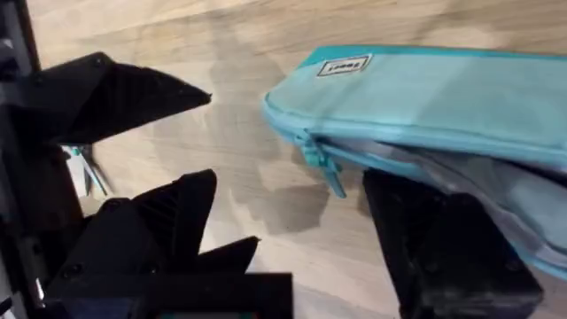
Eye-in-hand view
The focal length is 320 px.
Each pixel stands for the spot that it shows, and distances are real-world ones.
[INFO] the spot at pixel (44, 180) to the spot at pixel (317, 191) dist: 202 millimeters.
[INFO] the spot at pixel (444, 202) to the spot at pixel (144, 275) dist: 120 millimeters.
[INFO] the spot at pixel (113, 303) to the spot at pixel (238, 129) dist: 248 millimeters.
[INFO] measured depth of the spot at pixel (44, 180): 182 millimeters.
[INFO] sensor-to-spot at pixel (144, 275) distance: 103 millimeters.
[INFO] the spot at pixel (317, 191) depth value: 298 millimeters.
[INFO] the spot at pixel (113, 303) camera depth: 97 millimeters.
